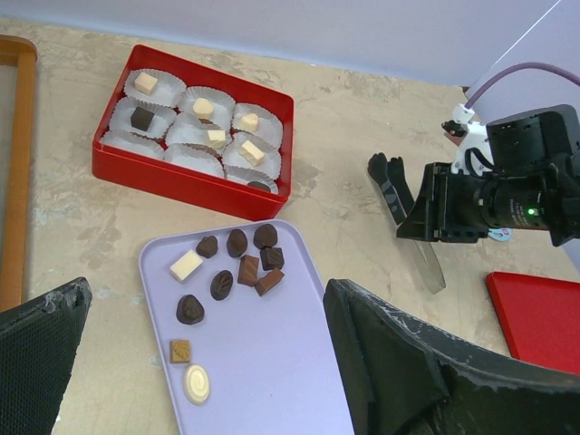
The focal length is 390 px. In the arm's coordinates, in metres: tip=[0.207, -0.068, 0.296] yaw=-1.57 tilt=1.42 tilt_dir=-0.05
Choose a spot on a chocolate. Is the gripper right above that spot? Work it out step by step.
Chocolate: at (188, 305)
Spot straight below the gripper: (141, 401)
Offset right in the image ≈ 0.037 m
Offset up in the image ≈ 0.094 m
Image right, in the arm's axes = (cos(yaw), sin(yaw)) = (cos(-1.57), sin(-1.57)) = (0.001, -1.000)
Image up, in the arm's axes = (-sin(yaw), cos(yaw)) = (1.000, 0.001)
Move = offset right · image right + offset up · image up = 0.037 · (0.001, -1.000) + 0.094 · (1.000, 0.001) = (0.094, -0.037) m
Target = tip + move = (0.207, -0.068) + (0.094, -0.037) = (0.301, -0.105) m
Length of the move = √(0.094² + (-0.037)²) = 0.101 m
Lined up (within 0.02 m)? 0.101 ≥ 0.02, so no
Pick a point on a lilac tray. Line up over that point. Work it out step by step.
Lilac tray: at (260, 342)
Spot straight below the gripper: (141, 401)
Offset right in the image ≈ 0.125 m
Offset up in the image ≈ 0.067 m
Image right, in the arm's axes = (cos(yaw), sin(yaw)) = (cos(-1.57), sin(-1.57)) = (0.001, -1.000)
Image up, in the arm's axes = (-sin(yaw), cos(yaw)) = (1.000, 0.001)
Move = offset right · image right + offset up · image up = 0.125 · (0.001, -1.000) + 0.067 · (1.000, 0.001) = (0.067, -0.125) m
Target = tip + move = (0.207, -0.068) + (0.067, -0.125) = (0.274, -0.193) m
Length of the move = √(0.067² + (-0.125)²) = 0.142 m
Lined up before moving (within 0.02 m)? 0.142 ≥ 0.02, so no
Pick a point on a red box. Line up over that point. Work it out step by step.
Red box: at (143, 172)
Spot straight below the gripper: (141, 401)
Offset right in the image ≈ -0.033 m
Offset up in the image ≈ 0.246 m
Image right, in the arm's axes = (cos(yaw), sin(yaw)) = (cos(-1.57), sin(-1.57)) = (0.001, -1.000)
Image up, in the arm's axes = (-sin(yaw), cos(yaw)) = (1.000, 0.001)
Move = offset right · image right + offset up · image up = -0.033 · (0.001, -1.000) + 0.246 · (1.000, 0.001) = (0.246, 0.033) m
Target = tip + move = (0.207, -0.068) + (0.246, 0.033) = (0.453, -0.035) m
Length of the move = √(0.246² + 0.033²) = 0.248 m
Lined up before moving (within 0.02 m)? 0.248 ≥ 0.02, so no
